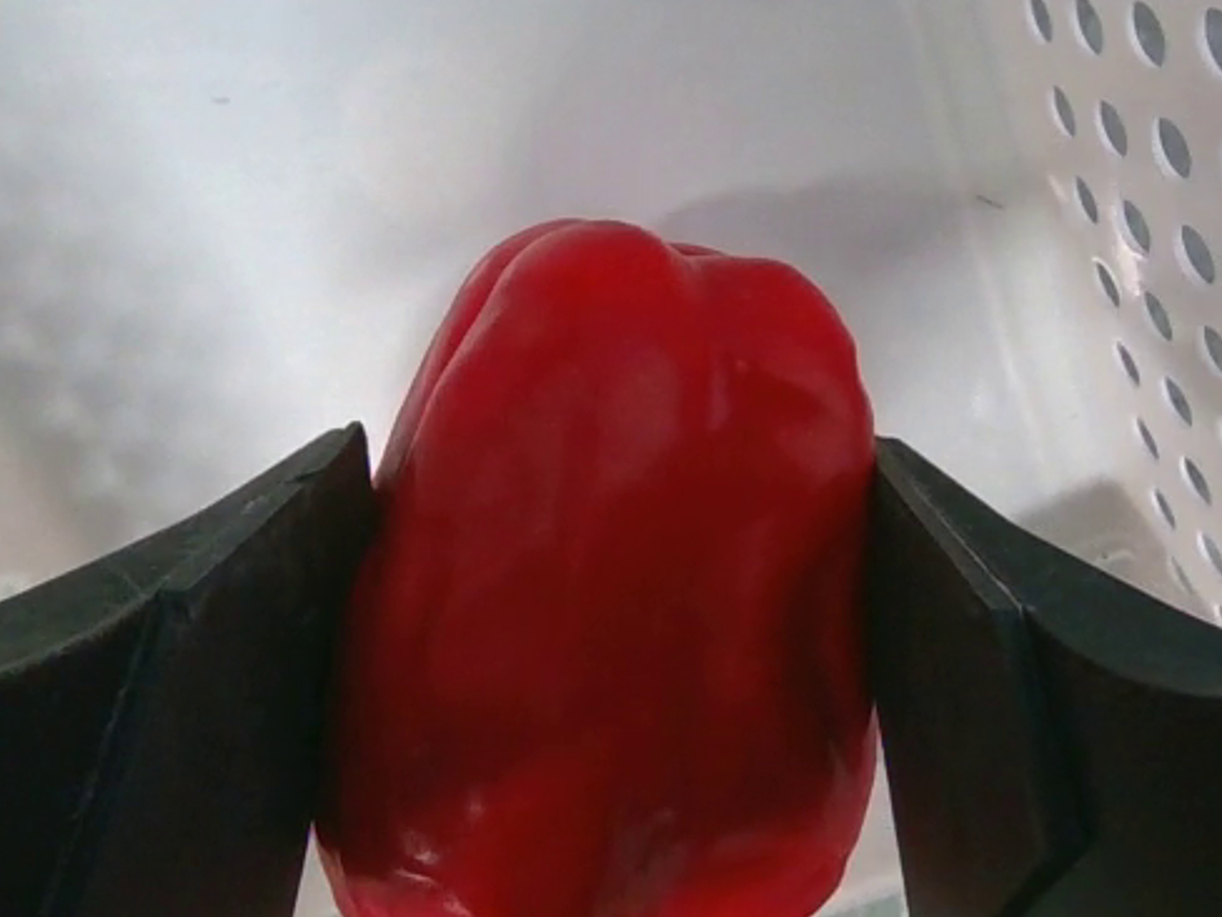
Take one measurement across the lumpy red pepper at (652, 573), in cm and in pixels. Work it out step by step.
True size ~ 5.6 cm
Opposite edges: (361, 573), (860, 573)
Apparent size = 860 - 361 = 499 px
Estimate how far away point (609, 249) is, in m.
0.128
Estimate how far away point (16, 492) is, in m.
0.186
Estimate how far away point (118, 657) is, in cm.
7.6
